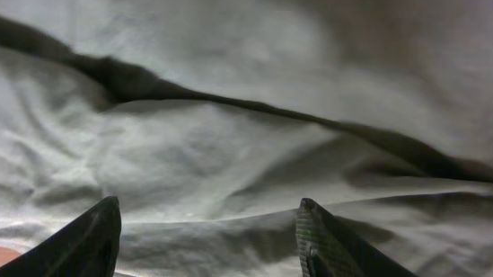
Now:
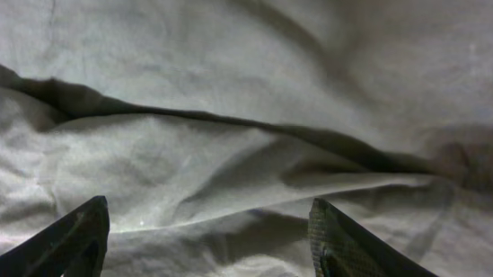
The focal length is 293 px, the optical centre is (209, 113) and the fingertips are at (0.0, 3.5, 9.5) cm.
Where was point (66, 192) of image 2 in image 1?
[114, 177]
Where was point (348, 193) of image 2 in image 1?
[412, 198]
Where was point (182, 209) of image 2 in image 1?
[231, 203]
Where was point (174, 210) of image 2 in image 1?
[223, 204]
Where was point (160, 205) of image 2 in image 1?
[210, 197]
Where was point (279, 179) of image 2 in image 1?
[341, 178]
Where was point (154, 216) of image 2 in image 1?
[202, 208]
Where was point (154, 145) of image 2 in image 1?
[210, 134]
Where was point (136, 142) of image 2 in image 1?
[192, 129]
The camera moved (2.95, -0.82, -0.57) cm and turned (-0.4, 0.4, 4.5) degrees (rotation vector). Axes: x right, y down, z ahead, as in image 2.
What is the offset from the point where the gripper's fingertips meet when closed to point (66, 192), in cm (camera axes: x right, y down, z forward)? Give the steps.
Match in image 1: (114, 177)
Lens distortion: small
Corrected for the turn = (114, 177) rotated by (0.4, -0.4, -4.5) degrees = (117, 182)
Parallax in x = 117 - 66 = 51 px
Pixels from centre = 117 - 209 = -92 px
Depth = (focal length · move right - pixels from centre · move ahead) / parallax = (293 · 2.95 - (-92) · (-0.57)) / 51 = (864.35 - 52.44) / 51 = 811.91 / 51 = 15.9 cm
Right of the camera = (x - centre x) · depth / focal length = (66 - 209) · 15.9 / 293 = -7.8 cm
Down from the camera = (y - centre y) · depth / focal length = (192 - 113) · 15.9 / 293 = 4.3 cm
From the fingertips = (right, down, depth) - fingertips = (-7.8, 4.3, 15.9) - (0.0, 3.5, 9.5) = (-7.8, 0.8, 6.4) cm
Between the fingers? no
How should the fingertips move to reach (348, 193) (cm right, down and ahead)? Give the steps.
Match in image 1: (412, 198)
Lens distortion: small
Corrected for the turn = (412, 198) rotated by (0.4, -0.4, -4.5) degrees = (415, 179)
Parallax in x = 415 - 348 = 67 px
Pixels from centre = 415 - 209 = 206 px
Depth = (focal length · move right - pixels from centre · move ahead) / parallax = (293 · 2.95 - 206 · (-0.57)) / 67 = (864.35 - (-117.42)) / 67 = 981.77 / 67 = 14.7 cm
Right of the camera = (x - centre x) · depth / focal length = (348 - 209) · 14.7 / 293 = 7.0 cm
Down from the camera = (y - centre y) · depth / focal length = (193 - 113) · 14.7 / 293 = 4.0 cm
From the fingertips = (right, down, depth) - fingertips = (7.0, 4.0, 14.7) - (0.0, 3.5, 9.5) = (7.0, 0.5, 5.2) cm
Between the fingers? no
